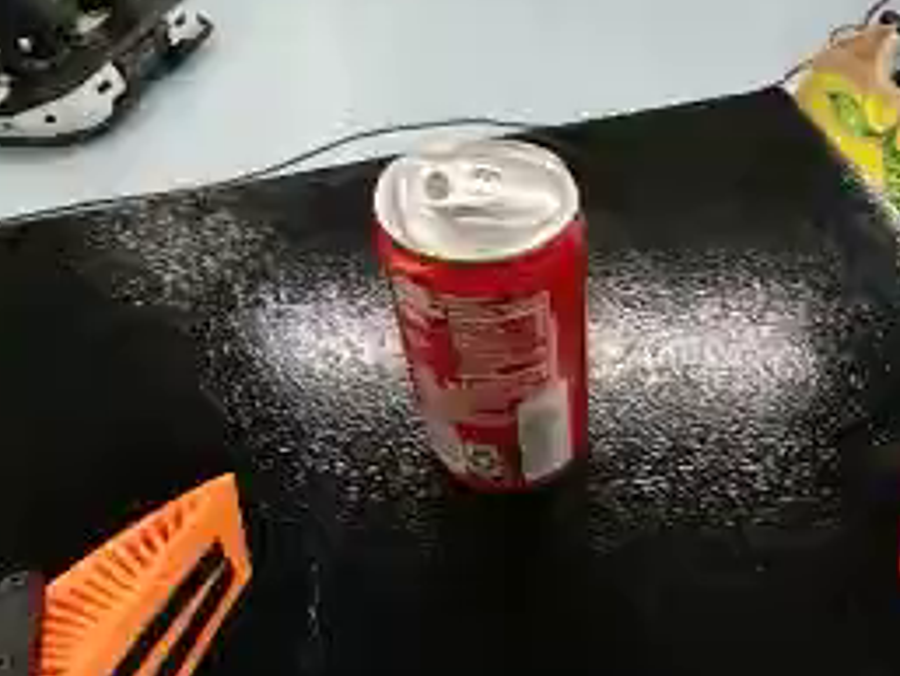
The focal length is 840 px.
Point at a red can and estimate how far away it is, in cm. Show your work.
Position in the image: (481, 232)
Opposite edges: (401, 324), (582, 306)
Size in the image = √((582 - 401)² + (324 - 306)²) = 182 px
Real size ≈ 5.1 cm
Depth = focal length · real size / size in the image = 840 · 5.1 / 182 = 23.5 cm
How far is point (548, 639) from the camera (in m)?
0.248
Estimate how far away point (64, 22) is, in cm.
188.2
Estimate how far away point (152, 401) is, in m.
0.314
